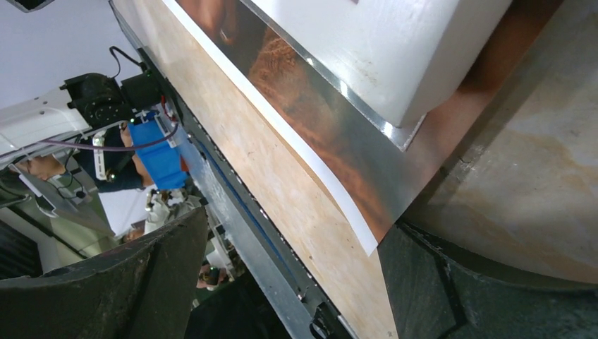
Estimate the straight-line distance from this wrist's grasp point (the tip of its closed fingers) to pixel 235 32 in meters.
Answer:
0.116

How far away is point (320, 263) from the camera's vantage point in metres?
0.281

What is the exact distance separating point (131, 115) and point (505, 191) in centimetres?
61.6

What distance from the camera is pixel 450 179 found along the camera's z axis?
0.102 meters

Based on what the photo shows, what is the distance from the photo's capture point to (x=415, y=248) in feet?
0.324

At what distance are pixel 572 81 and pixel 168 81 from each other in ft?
1.867

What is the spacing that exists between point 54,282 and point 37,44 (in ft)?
2.935

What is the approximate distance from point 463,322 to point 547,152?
0.149 ft

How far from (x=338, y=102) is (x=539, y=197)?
0.077 m

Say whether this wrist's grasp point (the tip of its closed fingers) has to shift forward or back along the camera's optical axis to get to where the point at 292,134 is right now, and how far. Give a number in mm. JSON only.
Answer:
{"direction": "forward", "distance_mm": 34}

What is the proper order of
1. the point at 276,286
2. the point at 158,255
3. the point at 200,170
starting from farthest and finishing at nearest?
1. the point at 200,170
2. the point at 276,286
3. the point at 158,255

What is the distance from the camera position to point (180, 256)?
0.366ft

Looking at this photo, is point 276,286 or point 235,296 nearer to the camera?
point 276,286

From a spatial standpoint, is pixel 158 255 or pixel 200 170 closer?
pixel 158 255

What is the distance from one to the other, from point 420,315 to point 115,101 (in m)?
0.596

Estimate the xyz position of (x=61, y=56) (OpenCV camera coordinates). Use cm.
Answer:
(-57.8, -28.0, 73.3)

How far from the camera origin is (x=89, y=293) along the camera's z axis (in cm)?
6.2

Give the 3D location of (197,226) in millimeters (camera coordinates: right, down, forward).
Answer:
(-44, 23, 131)

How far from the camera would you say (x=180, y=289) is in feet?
0.367

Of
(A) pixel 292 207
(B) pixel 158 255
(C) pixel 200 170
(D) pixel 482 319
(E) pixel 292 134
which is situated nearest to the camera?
(D) pixel 482 319

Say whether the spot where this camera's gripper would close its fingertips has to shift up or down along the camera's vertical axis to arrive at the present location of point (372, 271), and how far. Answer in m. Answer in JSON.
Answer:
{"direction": "down", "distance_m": 0.042}

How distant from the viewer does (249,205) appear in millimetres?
428

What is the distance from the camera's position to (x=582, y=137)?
6.5 cm

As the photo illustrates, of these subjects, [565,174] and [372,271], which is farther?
[372,271]

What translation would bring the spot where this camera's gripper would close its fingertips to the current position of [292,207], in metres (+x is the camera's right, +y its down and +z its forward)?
(-0.002, 0.011, 0.121)

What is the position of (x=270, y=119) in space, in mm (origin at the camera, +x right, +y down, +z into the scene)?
(-19, -35, 201)

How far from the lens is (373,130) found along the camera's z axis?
118 mm
